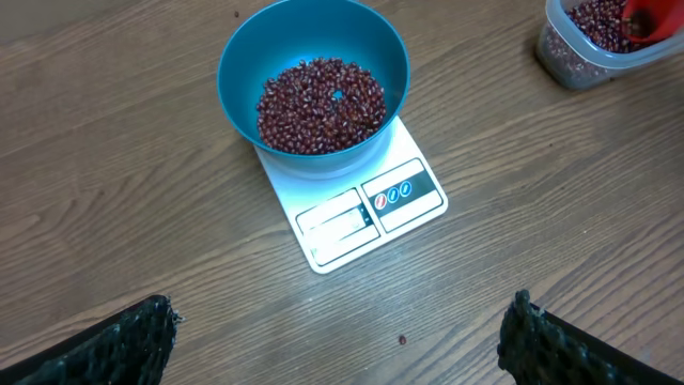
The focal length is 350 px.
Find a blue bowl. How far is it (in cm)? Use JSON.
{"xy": [307, 30], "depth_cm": 35.1}
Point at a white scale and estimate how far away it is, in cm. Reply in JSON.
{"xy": [353, 208], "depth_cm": 34.7}
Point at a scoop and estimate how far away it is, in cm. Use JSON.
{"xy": [649, 25], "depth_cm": 38.5}
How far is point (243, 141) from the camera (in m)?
0.395
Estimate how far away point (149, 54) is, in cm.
43.9
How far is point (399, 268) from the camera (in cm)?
34.6
